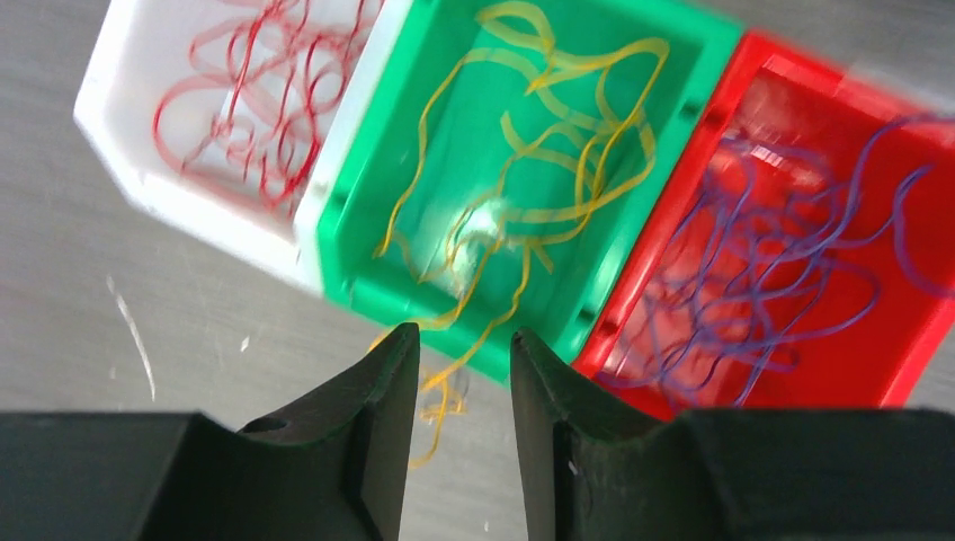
What's the left-right separation from the fingertips to the red plastic bin near x=860, y=369?
[A] 16.4 centimetres to the left
[B] 16.4 centimetres to the right
B
how far is the white plastic bin near x=213, y=205 away from the gripper tips
[A] 35.9 centimetres
[B] 17.1 centimetres
B
How far do the arm's fingertips sit from the green plastic bin near x=373, y=286?
[A] 47.1 centimetres
[B] 28.4 centimetres
[C] 10.3 centimetres
[D] 17.1 centimetres
C
What's the along-axis gap between the gripper tips and the red plastic bin near x=860, y=369?
1.6 centimetres
